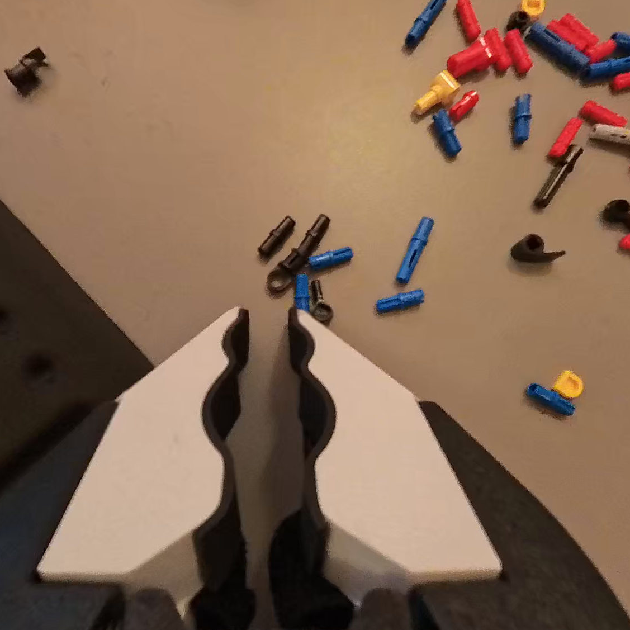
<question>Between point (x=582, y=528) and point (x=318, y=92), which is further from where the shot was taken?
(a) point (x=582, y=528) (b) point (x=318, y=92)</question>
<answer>(b)</answer>
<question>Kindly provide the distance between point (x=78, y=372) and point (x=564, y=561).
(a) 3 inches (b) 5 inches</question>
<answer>(b)</answer>
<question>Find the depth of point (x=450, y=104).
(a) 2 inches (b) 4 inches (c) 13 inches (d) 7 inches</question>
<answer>(d)</answer>
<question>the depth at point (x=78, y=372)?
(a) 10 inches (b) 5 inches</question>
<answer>(b)</answer>
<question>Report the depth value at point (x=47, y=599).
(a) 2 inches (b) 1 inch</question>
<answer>(a)</answer>
